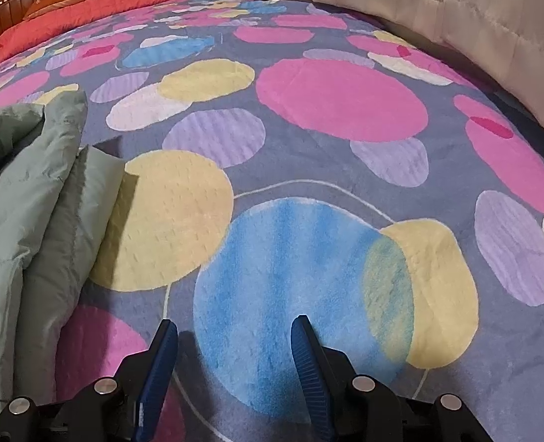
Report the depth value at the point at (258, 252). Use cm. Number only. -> 15.1
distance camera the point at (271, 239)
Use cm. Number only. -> 15.6
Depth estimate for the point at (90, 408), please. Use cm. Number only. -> 5.5
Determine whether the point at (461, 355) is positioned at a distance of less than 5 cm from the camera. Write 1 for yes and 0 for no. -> 0
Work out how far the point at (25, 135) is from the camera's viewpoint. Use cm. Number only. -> 14.3
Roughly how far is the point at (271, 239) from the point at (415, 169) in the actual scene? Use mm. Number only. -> 121
